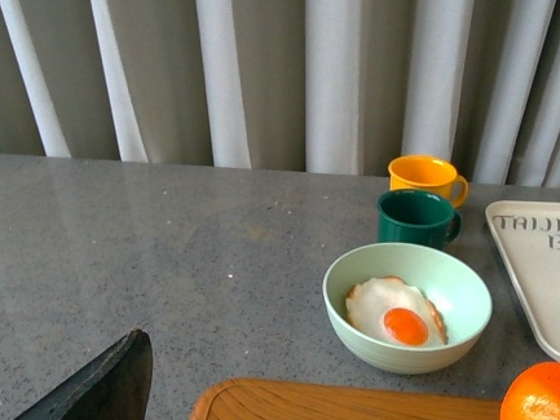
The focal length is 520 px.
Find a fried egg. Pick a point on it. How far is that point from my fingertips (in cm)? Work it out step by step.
Where the fingertips would meet: at (353, 348), depth ≈ 10.2 cm
Fried egg: at (388, 309), depth ≈ 41.9 cm
Forward = object depth − fingertip depth = 41.9 − 10.2 = 31.7 cm
Right of the fingertips ≈ 5.6 cm
Down from the fingertips ≈ 3.5 cm
Total distance = √(forward² + right² + down²) = √(31.7² + 5.6² + 3.5²) = 32.4 cm
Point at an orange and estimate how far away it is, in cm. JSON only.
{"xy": [537, 419], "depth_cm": 28.9}
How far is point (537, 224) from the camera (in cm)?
59.6
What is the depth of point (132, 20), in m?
0.602
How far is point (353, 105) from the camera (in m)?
0.635
